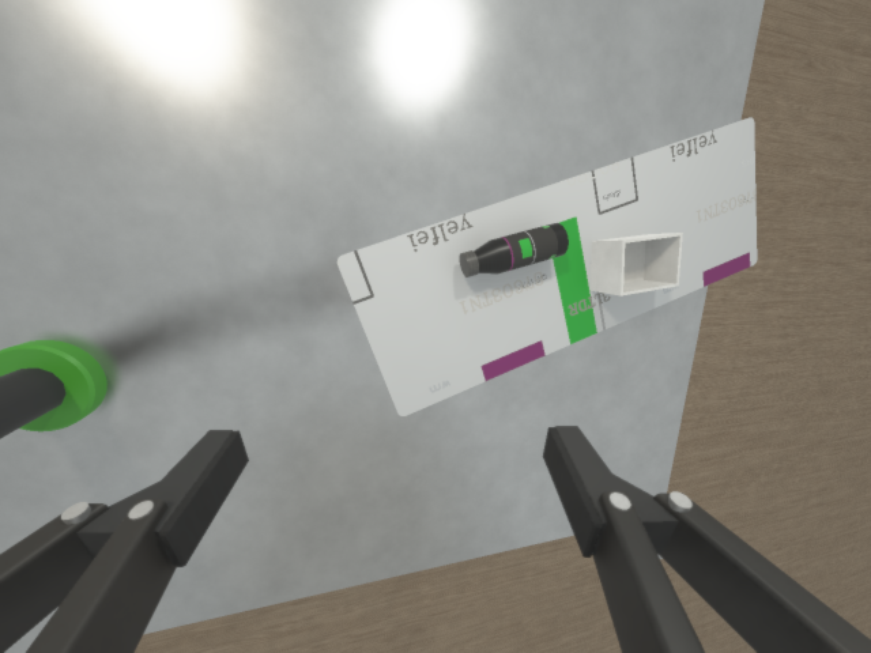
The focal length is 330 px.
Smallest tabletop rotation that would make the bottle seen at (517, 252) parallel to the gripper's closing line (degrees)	14 degrees
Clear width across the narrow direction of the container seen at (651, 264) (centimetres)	6.2 centimetres
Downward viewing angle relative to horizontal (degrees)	70 degrees
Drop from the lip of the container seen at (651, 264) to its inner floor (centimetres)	5.2 centimetres
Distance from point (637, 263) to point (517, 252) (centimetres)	21.7 centimetres
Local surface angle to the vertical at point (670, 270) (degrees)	1 degree
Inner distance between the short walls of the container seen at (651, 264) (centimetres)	8.5 centimetres
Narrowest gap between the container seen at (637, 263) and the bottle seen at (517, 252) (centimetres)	6.4 centimetres
